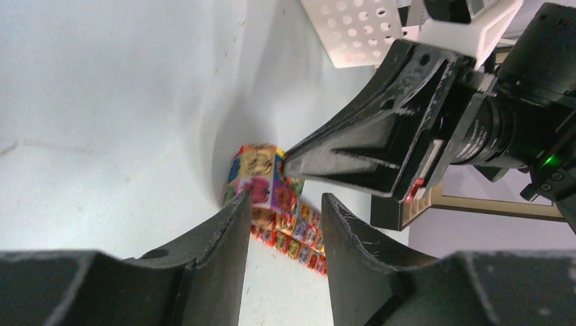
(1) What is the depth value of the spot at (x=488, y=28) (cm)?
Solution: 17.4cm
(2) What is the depth value of the spot at (x=293, y=297) (cm)?
Solution: 29.0cm
(3) What is the depth value of the spot at (x=155, y=297) (cm)?
Solution: 4.7cm
(4) What is the depth value of the spot at (x=364, y=279) (cm)?
Solution: 6.1cm
(5) What is the depth value of the spot at (x=327, y=48) (cm)?
Solution: 30.8cm
(6) What is the depth value of the spot at (x=544, y=57) (cm)?
Solution: 19.2cm
